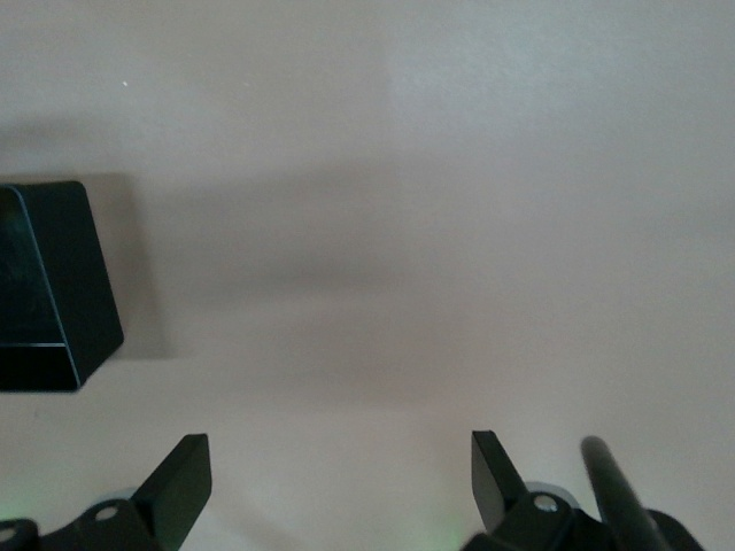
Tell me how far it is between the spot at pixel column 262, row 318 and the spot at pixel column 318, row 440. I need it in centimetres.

20.1 cm.

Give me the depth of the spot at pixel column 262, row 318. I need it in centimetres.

57.7 cm.

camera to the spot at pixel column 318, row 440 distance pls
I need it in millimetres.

636 mm.

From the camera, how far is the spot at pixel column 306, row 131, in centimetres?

49.1 cm.

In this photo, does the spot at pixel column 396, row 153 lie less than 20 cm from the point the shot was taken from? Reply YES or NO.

NO.

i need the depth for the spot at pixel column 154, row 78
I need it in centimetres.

48.7 cm.

